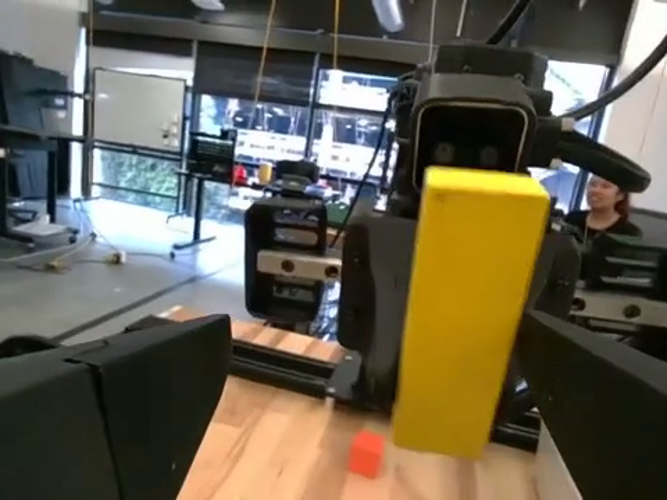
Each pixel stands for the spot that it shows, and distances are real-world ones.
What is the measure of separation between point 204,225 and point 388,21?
2.683 meters

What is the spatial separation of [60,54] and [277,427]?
532.6 centimetres

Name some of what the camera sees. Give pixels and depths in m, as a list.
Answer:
- bar (474, 306): 0.103 m

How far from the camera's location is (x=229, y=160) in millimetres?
4166

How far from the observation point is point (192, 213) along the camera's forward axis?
4.736 metres

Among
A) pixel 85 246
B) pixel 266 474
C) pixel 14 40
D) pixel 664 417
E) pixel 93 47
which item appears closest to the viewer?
pixel 664 417

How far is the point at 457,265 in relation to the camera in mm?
100

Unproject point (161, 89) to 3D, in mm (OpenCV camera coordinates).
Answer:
(-1781, -1663, 4654)

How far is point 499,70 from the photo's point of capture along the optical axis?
0.220 metres

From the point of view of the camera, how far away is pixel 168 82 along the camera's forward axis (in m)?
4.633

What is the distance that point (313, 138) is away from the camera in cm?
442.8

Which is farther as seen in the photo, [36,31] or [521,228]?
[36,31]

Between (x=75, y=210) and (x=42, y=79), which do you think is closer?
(x=42, y=79)

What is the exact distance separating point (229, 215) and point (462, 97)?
463.9 cm

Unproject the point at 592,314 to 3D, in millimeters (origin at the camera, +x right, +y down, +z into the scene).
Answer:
(106, 26, 183)

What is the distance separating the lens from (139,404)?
0.068 m

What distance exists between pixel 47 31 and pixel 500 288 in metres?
5.611

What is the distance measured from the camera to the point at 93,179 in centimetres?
490.0
